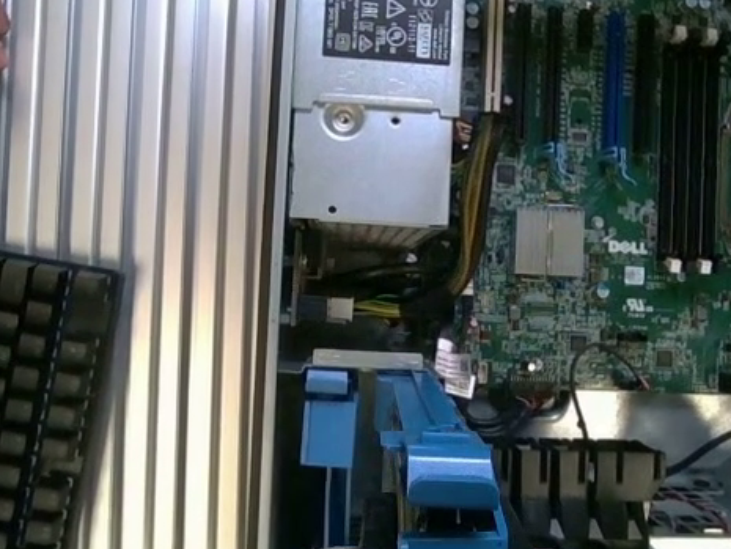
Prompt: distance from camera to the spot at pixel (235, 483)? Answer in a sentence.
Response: Along the camera's viewing axis, the spot at pixel (235, 483) is 40.3 cm out.

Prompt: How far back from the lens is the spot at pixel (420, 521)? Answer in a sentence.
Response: The camera is separated from the spot at pixel (420, 521) by 12.5 cm.

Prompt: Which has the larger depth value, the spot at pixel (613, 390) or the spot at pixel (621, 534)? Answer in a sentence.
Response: Given the spot at pixel (613, 390) and the spot at pixel (621, 534), the farther one from the lens is the spot at pixel (613, 390).

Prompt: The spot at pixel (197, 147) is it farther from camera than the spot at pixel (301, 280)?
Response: yes

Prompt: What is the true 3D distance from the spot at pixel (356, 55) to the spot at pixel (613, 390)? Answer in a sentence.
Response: A string stretched from the spot at pixel (356, 55) to the spot at pixel (613, 390) would measure 28.1 cm.

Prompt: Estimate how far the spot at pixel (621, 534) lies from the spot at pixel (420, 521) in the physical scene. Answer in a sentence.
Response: The distance from the spot at pixel (420, 521) to the spot at pixel (621, 534) is 23.1 cm.

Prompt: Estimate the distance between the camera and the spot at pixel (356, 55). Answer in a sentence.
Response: From where the picture was taken, the spot at pixel (356, 55) is about 23.9 cm away.

